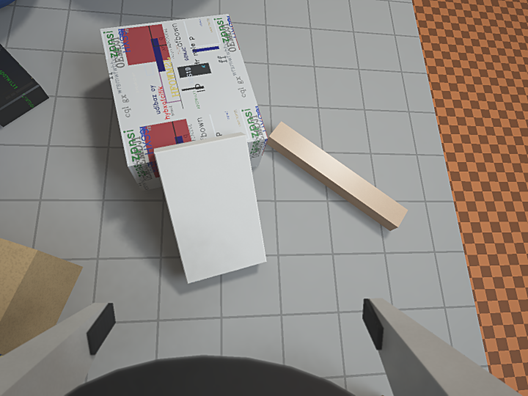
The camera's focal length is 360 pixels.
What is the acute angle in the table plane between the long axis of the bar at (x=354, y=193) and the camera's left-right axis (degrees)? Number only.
35

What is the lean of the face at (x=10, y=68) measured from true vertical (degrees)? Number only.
90

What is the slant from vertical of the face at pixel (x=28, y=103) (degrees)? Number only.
0

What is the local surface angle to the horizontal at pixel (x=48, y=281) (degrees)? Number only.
90

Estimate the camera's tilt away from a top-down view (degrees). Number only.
20

